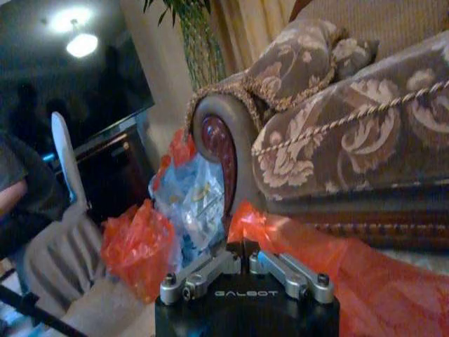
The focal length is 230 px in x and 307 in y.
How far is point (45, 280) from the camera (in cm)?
136.5
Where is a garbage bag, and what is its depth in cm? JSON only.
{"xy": [139, 247], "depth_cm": 112.6}
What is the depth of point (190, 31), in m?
1.802
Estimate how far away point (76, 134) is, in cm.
199.5
